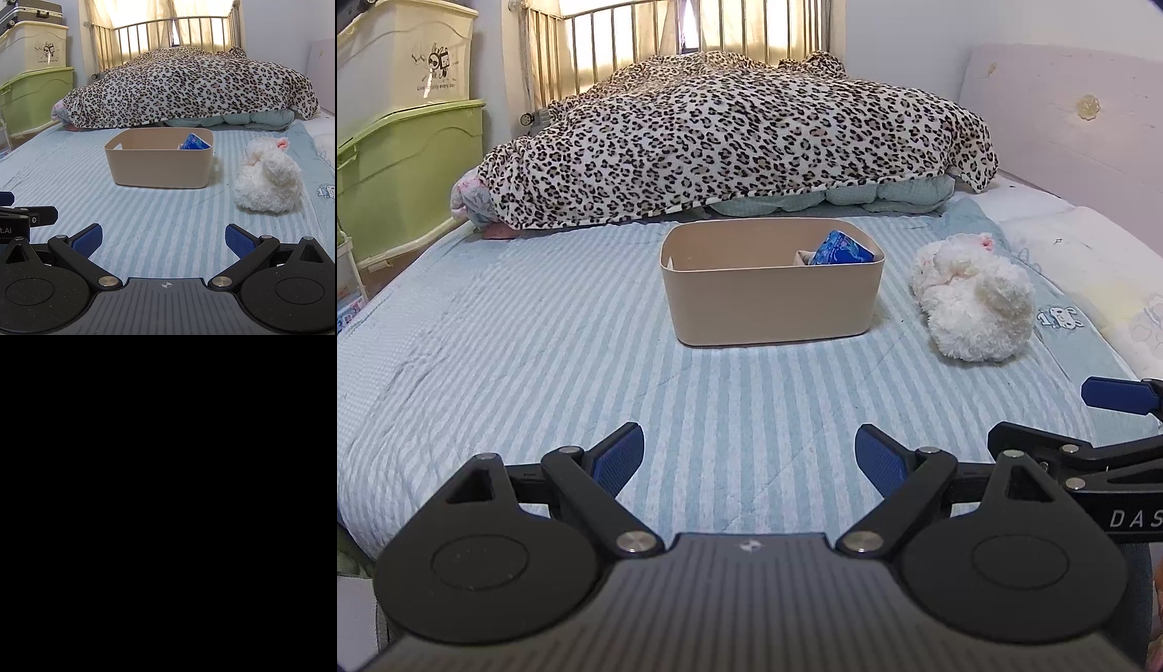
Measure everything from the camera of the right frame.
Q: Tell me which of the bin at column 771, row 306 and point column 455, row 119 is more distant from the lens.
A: Looks like point column 455, row 119.
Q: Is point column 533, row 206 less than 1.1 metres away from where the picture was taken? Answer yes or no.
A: Yes
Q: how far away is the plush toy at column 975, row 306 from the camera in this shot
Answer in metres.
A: The plush toy at column 975, row 306 sits about 0.448 metres away.
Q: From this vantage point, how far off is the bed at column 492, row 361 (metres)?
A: Maybe 0.474 metres.
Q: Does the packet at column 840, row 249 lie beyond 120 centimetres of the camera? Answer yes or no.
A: No
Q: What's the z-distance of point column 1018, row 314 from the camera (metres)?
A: Looks like 0.413 metres.
